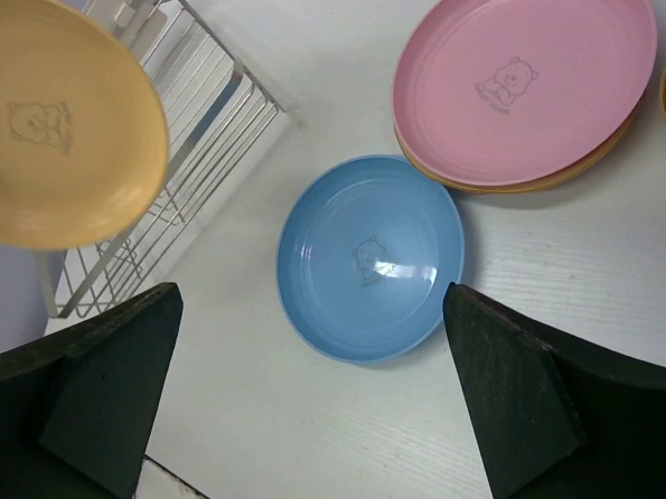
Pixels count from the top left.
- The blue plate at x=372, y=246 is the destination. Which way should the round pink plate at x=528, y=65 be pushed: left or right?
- left
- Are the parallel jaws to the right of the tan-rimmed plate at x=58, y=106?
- yes
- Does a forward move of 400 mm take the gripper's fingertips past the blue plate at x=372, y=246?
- yes
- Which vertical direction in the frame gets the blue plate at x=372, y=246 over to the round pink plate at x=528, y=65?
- up
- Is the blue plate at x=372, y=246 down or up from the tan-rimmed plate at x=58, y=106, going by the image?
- down
